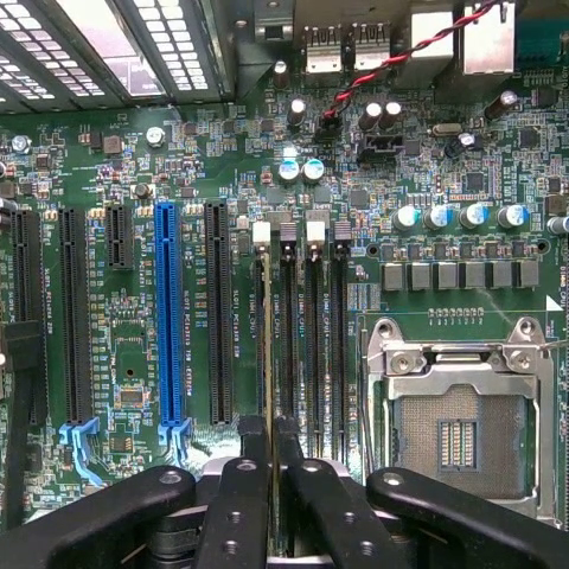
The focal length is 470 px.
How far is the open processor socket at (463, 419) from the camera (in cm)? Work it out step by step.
Actual span: about 7.3 cm
Opposite edges: (371, 421), (554, 419)
Span in the image = sqrt((554 - 371)^2 + (421 - 419)^2) = 183 px
Depth = focal length * actual span / span in the image = 470 * 7.3 / 183 = 18.7 cm
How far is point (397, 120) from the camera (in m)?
0.189
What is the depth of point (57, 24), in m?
0.132
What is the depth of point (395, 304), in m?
0.192
